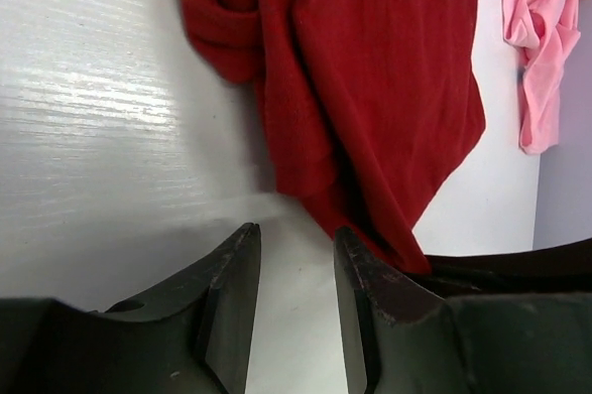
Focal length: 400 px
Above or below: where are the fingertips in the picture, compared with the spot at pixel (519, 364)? above
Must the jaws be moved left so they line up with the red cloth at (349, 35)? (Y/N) N
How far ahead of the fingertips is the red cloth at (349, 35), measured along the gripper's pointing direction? 8.0 cm
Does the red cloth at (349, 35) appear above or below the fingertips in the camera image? above
